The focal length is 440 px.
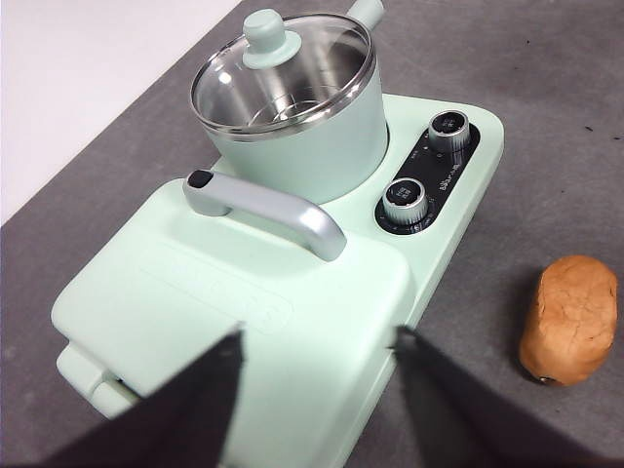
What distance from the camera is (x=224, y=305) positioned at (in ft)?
1.01

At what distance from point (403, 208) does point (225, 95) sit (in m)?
0.20

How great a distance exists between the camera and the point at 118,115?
69.7 centimetres

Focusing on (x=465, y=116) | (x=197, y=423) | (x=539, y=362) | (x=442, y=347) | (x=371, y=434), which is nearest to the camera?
(x=197, y=423)

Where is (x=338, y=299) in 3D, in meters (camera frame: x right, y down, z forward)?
(0.013, 0.042, 0.285)

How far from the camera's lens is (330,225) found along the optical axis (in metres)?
0.29

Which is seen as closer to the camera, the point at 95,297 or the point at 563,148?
the point at 95,297

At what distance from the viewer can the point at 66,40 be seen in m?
0.61

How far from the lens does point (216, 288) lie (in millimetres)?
318

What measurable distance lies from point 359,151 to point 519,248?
0.16 m

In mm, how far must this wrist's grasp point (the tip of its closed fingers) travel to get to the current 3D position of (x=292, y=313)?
168

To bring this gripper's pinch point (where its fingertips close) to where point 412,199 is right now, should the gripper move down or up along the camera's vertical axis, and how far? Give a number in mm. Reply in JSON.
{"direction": "up", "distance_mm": 56}

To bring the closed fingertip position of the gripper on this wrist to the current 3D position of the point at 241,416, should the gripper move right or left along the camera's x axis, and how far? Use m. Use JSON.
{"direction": "left", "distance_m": 0.046}

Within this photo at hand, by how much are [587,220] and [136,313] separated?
36.4 cm

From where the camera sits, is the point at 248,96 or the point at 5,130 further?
the point at 5,130

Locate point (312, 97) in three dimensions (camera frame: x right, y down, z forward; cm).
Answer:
(-0.7, -13.3, 42.7)

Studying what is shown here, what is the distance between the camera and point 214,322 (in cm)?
30.1

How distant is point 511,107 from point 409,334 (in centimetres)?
43.5

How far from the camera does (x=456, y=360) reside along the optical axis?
1.082ft

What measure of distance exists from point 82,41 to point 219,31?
0.23m

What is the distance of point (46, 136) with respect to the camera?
619mm

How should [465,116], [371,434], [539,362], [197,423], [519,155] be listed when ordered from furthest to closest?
[519,155], [465,116], [371,434], [539,362], [197,423]

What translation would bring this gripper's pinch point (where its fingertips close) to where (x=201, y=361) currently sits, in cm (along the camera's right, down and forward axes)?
(-2.8, -0.1, -2.3)

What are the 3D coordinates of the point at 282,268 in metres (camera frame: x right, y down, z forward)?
(-0.026, 0.024, 0.312)

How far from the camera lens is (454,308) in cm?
35.4

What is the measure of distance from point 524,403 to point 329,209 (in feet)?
0.67

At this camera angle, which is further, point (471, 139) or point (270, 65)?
point (471, 139)
